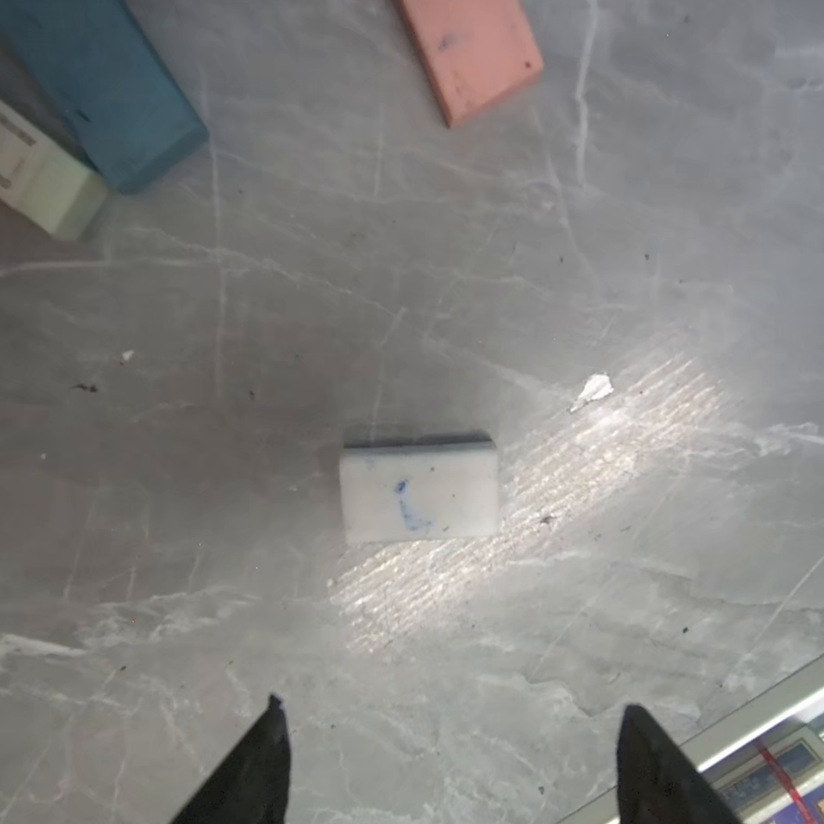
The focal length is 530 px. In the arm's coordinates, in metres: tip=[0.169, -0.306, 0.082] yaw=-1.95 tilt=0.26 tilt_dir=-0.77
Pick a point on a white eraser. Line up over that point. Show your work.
White eraser: pixel (414, 494)
Spot straight below the gripper: (436, 562)
Gap right in the picture ≈ -0.006 m
Gap up in the picture ≈ 0.024 m
Picture right, in the arm's axes = (cos(yaw), sin(yaw)) = (cos(-1.95), sin(-1.95)) = (-0.370, -0.929)
Picture up, in the arm's axes = (-sin(yaw), cos(yaw)) = (0.929, -0.370)
Move = gap right × picture right + gap up × picture up = -0.006 × (-0.370, -0.929) + 0.024 × (0.929, -0.370) = (0.025, -0.003) m
New position = tip + move = (0.169, -0.306) + (0.025, -0.003) = (0.194, -0.309) m
Distance to move = √(0.025² + (-0.003)²) = 0.025 m
Lined up already (within 0.02 m)? 0.025 ≥ 0.02, so no
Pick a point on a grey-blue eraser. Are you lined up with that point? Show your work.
Grey-blue eraser: pixel (65, 22)
Spot straight below the gripper: (436, 562)
Gap right in the picture ≈ -0.078 m
Gap up in the picture ≈ 0.127 m
Picture right, in the arm's axes = (cos(yaw), sin(yaw)) = (cos(-1.95), sin(-1.95)) = (-0.370, -0.929)
Picture up, in the arm's axes = (-sin(yaw), cos(yaw)) = (0.929, -0.370)
Move = gap right × picture right + gap up × picture up = -0.078 × (-0.370, -0.929) + 0.127 × (0.929, -0.370) = (0.147, 0.025) m
New position = tip + move = (0.169, -0.306) + (0.147, 0.025) = (0.316, -0.281) m
Distance to move = √(0.147² + 0.025²) = 0.149 m
Lined up (within 0.02 m)? 0.149 ≥ 0.02, so no
